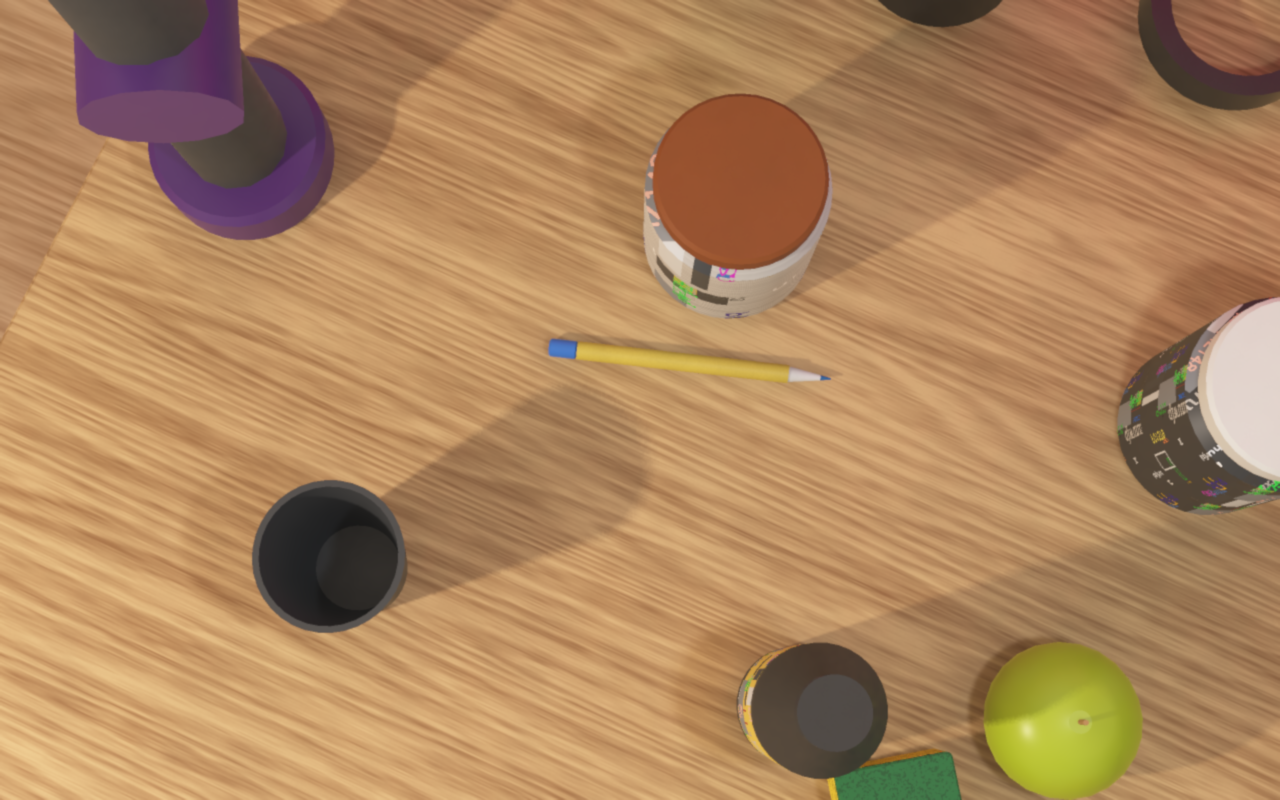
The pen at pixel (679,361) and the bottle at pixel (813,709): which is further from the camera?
The pen
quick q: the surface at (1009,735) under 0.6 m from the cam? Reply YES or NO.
NO
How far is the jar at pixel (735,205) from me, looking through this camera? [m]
About 0.787 m
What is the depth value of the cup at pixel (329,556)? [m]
About 0.869 m
